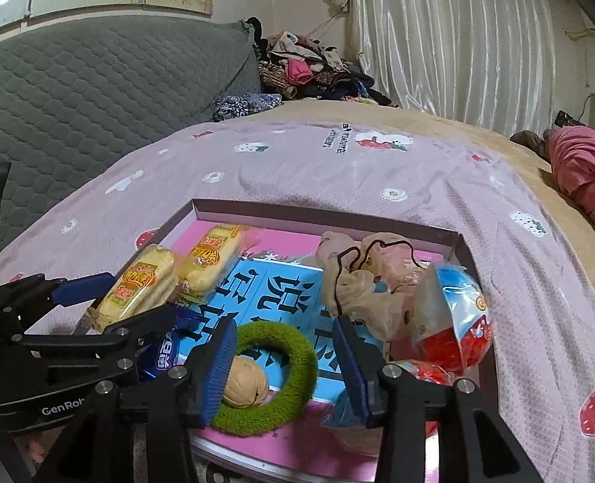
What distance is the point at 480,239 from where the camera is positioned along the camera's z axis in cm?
24.5

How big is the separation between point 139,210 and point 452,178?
1.659ft

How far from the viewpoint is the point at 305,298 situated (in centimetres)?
20.3

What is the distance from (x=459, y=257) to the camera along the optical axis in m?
0.213

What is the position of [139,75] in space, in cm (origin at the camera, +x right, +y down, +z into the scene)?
(-52.0, -57.0, 60.7)

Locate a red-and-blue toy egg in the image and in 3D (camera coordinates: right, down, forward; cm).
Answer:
(452,319), at (8.1, 3.9, 11.1)

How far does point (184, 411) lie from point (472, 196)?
1.372 ft

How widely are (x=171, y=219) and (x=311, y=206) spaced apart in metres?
0.161

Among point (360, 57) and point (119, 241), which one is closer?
point (119, 241)

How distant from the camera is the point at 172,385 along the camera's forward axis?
6.3 cm

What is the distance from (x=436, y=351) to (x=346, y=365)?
2.46 inches

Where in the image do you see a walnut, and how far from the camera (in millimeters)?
(245, 382), 123 millimeters

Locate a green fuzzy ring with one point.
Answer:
(304,376)

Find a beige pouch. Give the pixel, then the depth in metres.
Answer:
[356, 282], 0.155 metres

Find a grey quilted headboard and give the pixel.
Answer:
(80, 89)

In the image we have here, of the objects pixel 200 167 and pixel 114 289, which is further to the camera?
pixel 200 167

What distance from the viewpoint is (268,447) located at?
4.42 inches

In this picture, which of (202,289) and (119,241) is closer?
(202,289)

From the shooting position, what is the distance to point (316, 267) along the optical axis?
23.2cm

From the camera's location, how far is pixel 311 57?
1412 millimetres

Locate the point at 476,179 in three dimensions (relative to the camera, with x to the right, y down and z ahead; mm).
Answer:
(332, -119, 382)

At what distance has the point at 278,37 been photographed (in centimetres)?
143.5
